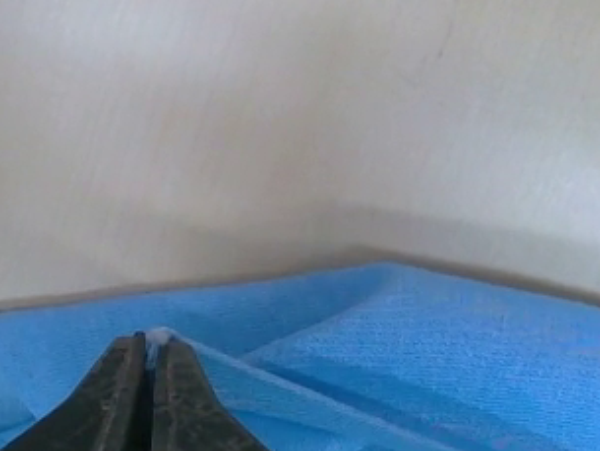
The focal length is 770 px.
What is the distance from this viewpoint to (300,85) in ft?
0.581

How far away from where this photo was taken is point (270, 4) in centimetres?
17.4

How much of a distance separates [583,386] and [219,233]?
0.292 feet

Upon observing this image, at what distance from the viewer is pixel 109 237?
0.585ft

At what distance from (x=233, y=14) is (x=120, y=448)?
0.372 ft

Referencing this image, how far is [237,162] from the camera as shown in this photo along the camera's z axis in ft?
0.584

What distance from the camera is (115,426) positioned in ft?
0.308

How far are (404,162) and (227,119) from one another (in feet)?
0.135

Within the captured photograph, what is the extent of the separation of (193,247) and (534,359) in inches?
3.18

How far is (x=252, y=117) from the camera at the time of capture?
0.581ft

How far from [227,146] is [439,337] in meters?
0.064

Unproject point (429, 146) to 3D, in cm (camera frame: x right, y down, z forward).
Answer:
(2.8, -1.7, 18.1)

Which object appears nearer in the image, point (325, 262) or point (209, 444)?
point (209, 444)

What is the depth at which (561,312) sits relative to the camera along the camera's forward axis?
0.603ft

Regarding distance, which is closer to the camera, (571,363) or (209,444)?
(209,444)

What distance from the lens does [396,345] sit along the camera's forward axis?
6.93 inches

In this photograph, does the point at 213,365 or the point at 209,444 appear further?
the point at 213,365

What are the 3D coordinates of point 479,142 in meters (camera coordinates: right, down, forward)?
(0.039, -0.018, 0.182)

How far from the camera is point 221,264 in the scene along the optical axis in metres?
0.181

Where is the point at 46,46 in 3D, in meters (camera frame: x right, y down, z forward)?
(-0.058, -0.041, 0.172)

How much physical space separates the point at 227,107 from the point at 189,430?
98mm
